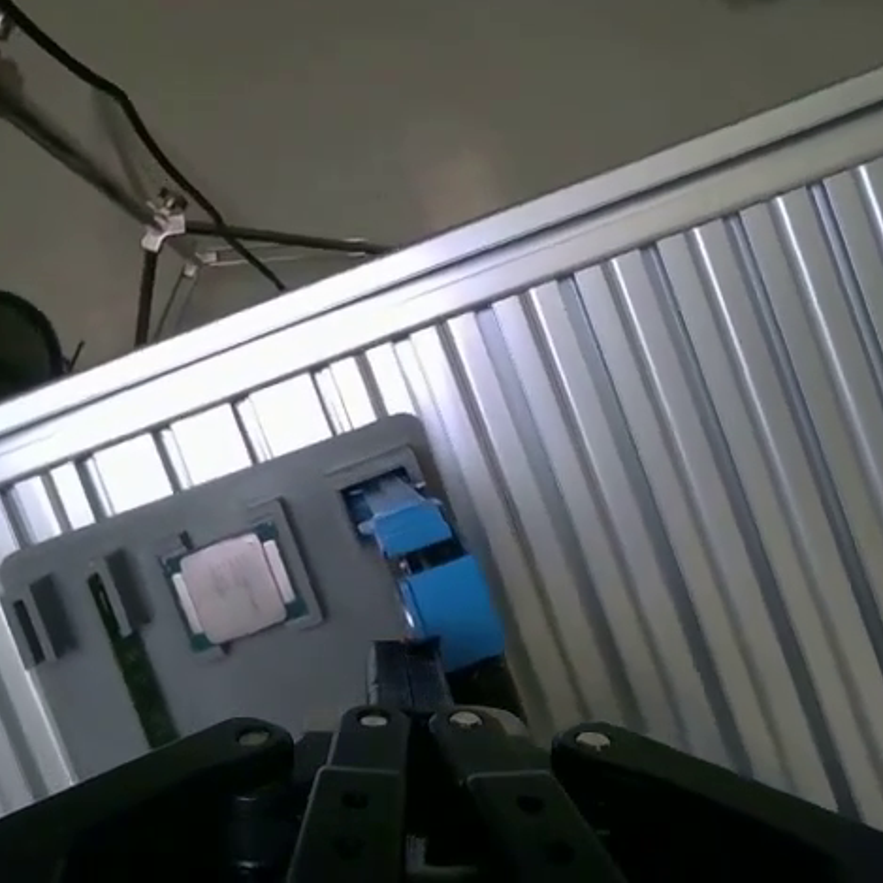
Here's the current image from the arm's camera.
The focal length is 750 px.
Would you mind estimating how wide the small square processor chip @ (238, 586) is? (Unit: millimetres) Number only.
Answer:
50
